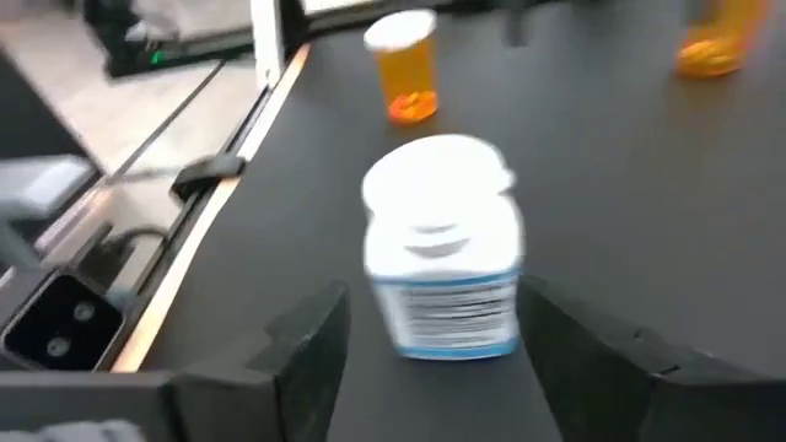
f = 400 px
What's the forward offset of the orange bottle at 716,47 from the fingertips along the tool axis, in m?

0.197 m

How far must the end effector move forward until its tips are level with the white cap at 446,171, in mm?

25 mm

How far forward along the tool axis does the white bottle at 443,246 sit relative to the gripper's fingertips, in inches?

0.6 in

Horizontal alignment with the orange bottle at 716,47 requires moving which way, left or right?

Right

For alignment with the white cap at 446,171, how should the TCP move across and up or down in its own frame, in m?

Right by 0.005 m / up by 0.027 m

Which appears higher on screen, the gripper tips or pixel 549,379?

The gripper tips

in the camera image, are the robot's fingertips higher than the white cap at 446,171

No

